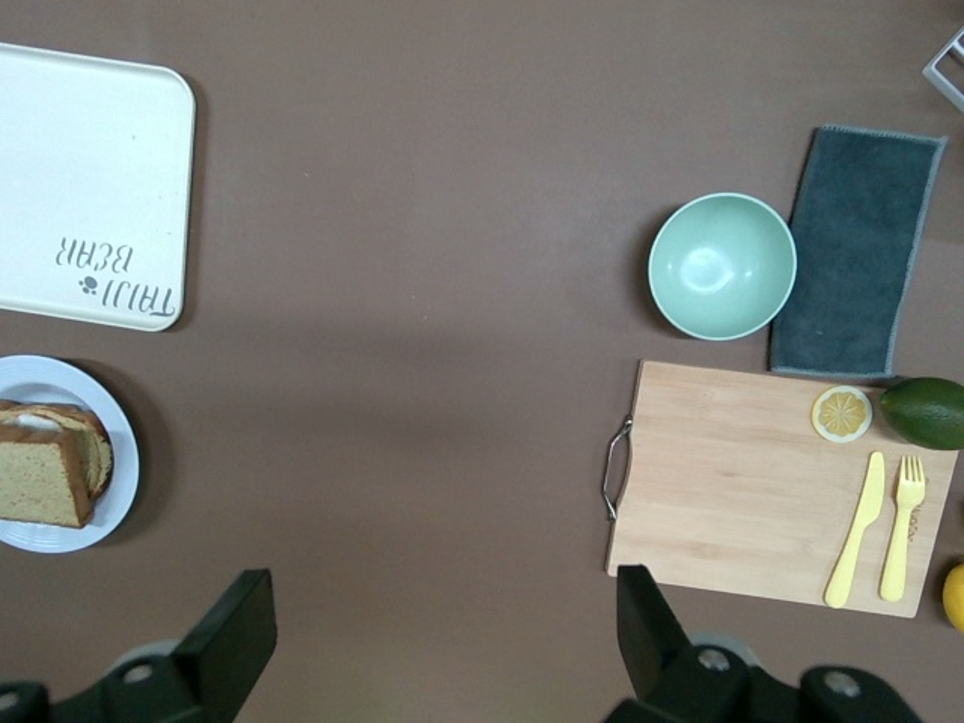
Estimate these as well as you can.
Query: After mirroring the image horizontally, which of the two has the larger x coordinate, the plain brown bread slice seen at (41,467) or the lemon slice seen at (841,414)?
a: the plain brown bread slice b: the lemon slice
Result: a
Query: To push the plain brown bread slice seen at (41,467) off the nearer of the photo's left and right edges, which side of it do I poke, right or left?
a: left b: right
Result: b
